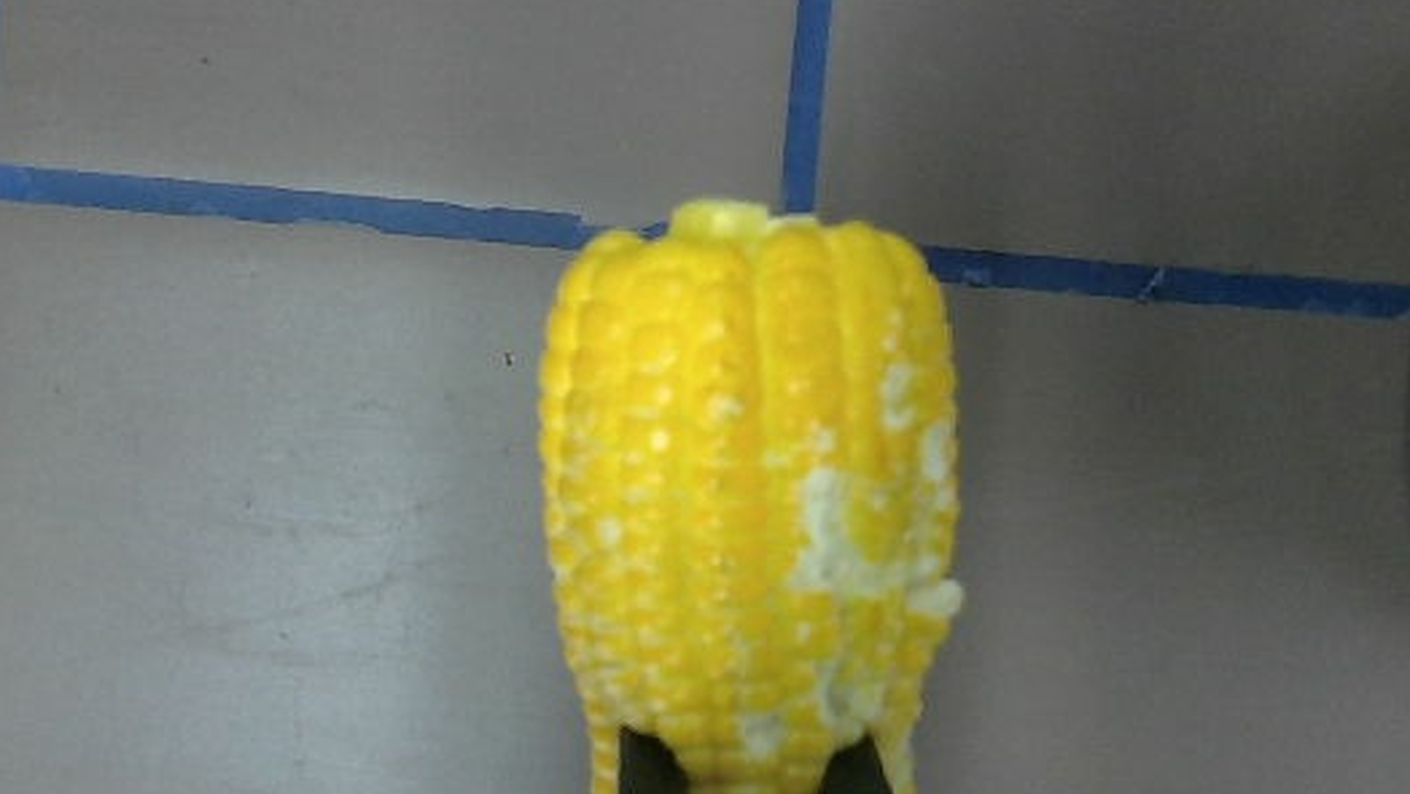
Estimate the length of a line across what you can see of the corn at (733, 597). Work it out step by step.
Real size ≈ 4.9 cm
Edge pixels: (558, 604), (958, 590)
Size in the image = √((958 − 558)² + (604 − 590)²) = 400 px
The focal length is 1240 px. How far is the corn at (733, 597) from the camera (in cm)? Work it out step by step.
Distance from the camera = focal length × real size ÷ size in the image = 1240 × 4.9 ÷ 400 = 15.2 cm
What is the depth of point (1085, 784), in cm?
38.0
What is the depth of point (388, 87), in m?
0.374
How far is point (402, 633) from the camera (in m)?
0.378
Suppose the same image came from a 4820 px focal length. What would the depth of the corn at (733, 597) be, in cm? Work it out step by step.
Distance from the camera = focal length × real size ÷ size in the image = 4820 × 4.9 ÷ 400 = 59.0 cm
